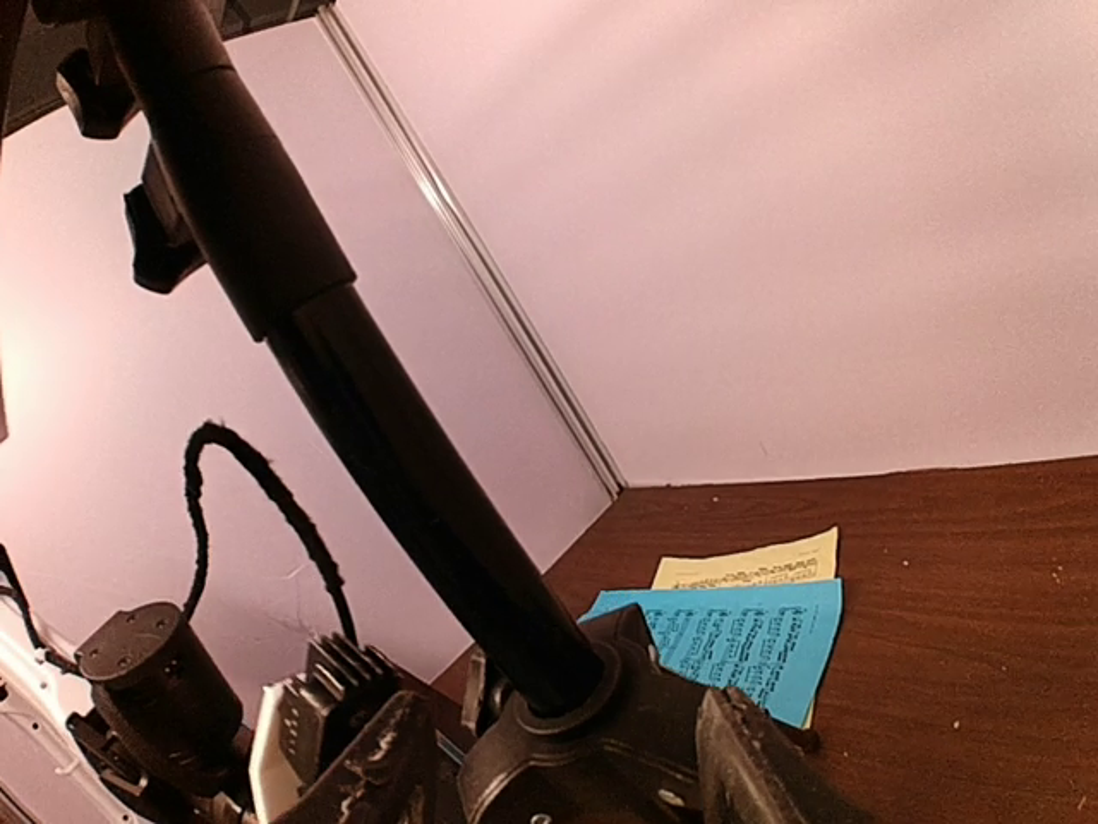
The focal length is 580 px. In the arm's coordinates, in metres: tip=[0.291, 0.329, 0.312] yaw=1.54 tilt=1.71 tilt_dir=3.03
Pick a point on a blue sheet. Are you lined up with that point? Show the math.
Blue sheet: pixel (757, 639)
Spot straight below the gripper: (620, 781)
Error right in the picture ≈ 0.030 m
Error up in the picture ≈ 0.330 m
Picture right, in the arm's axes = (cos(yaw), sin(yaw)) = (cos(1.54), sin(1.54)) = (0.031, 1.000)
Picture up, in the arm's axes = (-sin(yaw), cos(yaw)) = (-1.000, 0.031)
Move = error right × picture right + error up × picture up = 0.030 × (0.031, 1.000) + 0.330 × (-1.000, 0.031) = (-0.329, 0.040) m
Target = tip + move = (0.291, 0.329) + (-0.329, 0.040) = (-0.038, 0.369) m
Distance to move = √((-0.329)² + 0.040²) = 0.331 m
Lined up (within 0.02 m)? 0.331 ≥ 0.02, so no
